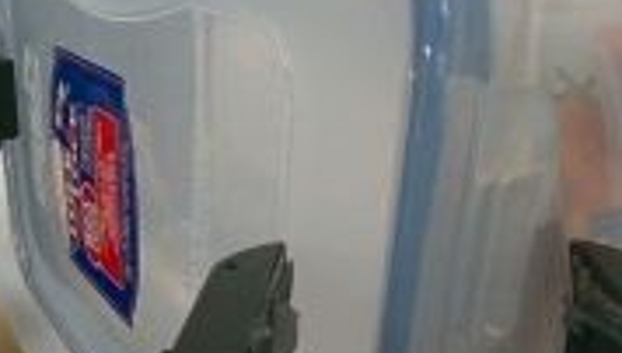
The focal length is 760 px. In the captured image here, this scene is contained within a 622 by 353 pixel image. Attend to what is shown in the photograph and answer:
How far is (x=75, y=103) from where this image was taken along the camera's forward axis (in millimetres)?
209

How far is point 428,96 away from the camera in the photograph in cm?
8.1

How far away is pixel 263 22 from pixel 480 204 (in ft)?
0.14

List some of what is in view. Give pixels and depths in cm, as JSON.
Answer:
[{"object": "end latch", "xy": [494, 263], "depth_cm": 8.9}]

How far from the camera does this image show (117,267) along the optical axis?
8.09 inches

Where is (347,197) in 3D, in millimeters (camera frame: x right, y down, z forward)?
(5, 3, 97)

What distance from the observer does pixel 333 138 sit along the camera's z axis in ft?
0.32

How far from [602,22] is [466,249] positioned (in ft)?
0.11

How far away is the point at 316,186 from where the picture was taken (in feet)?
0.34

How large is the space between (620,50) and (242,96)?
57 millimetres

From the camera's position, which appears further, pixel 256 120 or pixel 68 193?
pixel 68 193

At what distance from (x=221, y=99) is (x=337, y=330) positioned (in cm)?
5.1

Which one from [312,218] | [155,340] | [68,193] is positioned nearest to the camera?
[312,218]

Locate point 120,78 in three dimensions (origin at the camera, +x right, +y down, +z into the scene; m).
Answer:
(-0.044, -0.022, 0.182)

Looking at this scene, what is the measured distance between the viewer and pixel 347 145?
0.10 metres

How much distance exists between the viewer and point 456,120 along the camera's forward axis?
0.08 metres

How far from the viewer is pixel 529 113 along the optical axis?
0.09 metres

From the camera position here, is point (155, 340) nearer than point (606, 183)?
No
